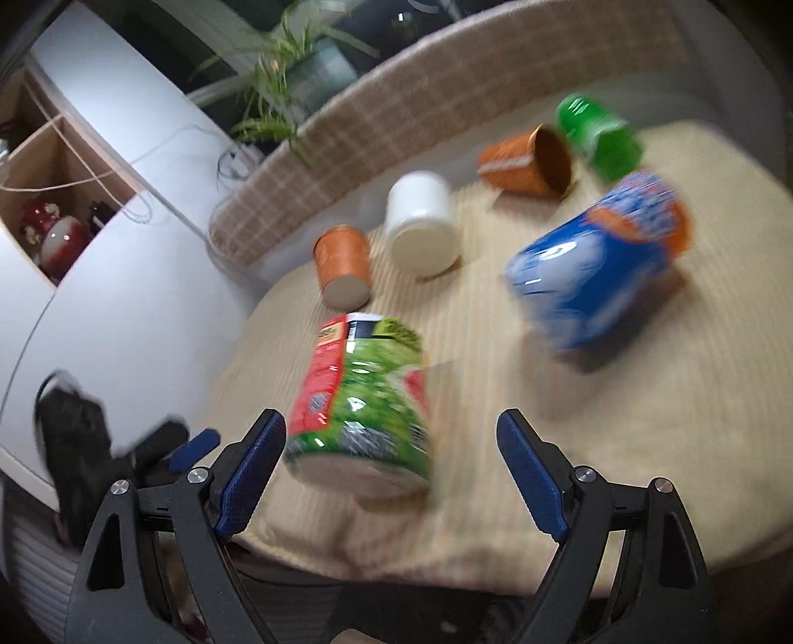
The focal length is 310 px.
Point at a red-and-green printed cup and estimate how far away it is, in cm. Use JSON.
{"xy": [361, 406], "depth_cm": 13.7}
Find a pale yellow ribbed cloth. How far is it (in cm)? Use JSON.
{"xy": [620, 395], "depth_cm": 12.7}
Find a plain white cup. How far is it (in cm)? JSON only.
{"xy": [422, 228], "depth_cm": 24.1}
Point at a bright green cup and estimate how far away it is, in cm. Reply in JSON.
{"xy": [600, 133], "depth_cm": 17.1}
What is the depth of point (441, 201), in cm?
26.2
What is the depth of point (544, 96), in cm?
25.7
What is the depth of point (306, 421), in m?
0.137
